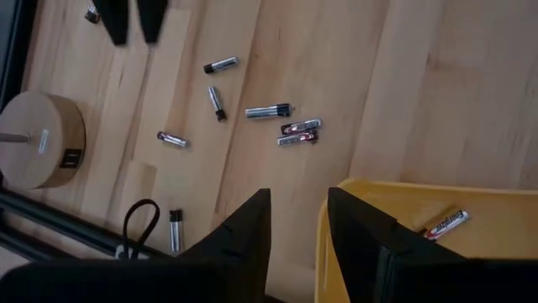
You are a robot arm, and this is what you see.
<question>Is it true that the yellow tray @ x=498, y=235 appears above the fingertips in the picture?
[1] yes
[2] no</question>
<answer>2</answer>
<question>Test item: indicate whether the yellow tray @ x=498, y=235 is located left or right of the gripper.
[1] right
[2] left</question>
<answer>1</answer>
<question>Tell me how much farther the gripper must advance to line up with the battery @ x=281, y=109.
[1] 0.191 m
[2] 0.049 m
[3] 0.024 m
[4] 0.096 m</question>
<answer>1</answer>
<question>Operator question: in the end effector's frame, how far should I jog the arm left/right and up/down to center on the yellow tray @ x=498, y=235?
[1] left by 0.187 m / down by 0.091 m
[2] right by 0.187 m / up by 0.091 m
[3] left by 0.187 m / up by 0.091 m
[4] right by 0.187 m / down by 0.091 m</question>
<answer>4</answer>
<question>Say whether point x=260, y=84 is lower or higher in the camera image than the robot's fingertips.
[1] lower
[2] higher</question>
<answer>2</answer>
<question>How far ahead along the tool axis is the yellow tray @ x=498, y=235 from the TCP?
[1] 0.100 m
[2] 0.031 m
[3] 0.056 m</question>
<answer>1</answer>
